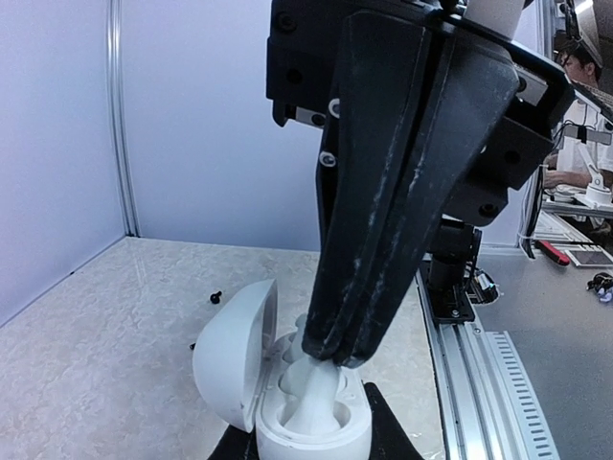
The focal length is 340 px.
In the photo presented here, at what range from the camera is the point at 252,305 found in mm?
86

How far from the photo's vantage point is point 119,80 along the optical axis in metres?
0.724

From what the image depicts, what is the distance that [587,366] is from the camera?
1.108 ft

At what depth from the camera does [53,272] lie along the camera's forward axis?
59.4 cm

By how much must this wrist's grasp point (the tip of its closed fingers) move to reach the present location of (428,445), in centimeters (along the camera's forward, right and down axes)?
(18.7, 12.2, 16.7)

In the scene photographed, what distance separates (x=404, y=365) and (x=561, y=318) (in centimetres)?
30.8

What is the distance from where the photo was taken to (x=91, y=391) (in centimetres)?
33.5

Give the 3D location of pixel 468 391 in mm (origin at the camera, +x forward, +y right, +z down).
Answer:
(343, 193, 193)

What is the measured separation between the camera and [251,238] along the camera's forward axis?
0.830 meters

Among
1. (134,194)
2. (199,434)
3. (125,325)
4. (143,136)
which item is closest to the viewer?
(199,434)

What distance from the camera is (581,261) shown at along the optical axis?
2.023 feet

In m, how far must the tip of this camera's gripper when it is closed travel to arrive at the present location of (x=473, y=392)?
0.348

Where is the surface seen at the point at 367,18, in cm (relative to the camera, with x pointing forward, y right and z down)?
(6.7, 1.4, -4.9)

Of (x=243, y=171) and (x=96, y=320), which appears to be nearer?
(x=96, y=320)

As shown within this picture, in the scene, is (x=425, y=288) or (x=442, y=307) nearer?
(x=442, y=307)

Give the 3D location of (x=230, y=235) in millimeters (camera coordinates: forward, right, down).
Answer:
(837, -194, 11)

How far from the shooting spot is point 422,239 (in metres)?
0.066

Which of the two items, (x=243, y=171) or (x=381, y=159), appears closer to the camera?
(x=381, y=159)

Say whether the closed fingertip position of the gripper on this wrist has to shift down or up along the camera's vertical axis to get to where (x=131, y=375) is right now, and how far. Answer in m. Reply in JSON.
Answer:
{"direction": "down", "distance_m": 0.137}

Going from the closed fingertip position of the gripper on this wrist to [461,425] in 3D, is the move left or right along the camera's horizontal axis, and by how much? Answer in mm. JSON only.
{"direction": "right", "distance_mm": 36}

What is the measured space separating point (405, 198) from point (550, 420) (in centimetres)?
40.6

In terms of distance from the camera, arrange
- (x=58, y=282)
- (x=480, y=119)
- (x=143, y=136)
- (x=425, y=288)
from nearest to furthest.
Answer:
(x=480, y=119)
(x=425, y=288)
(x=58, y=282)
(x=143, y=136)

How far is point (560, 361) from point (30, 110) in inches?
40.09

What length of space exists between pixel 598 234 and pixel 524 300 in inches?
44.22

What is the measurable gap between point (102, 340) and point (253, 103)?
563 millimetres

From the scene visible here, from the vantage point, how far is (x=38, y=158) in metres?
0.535
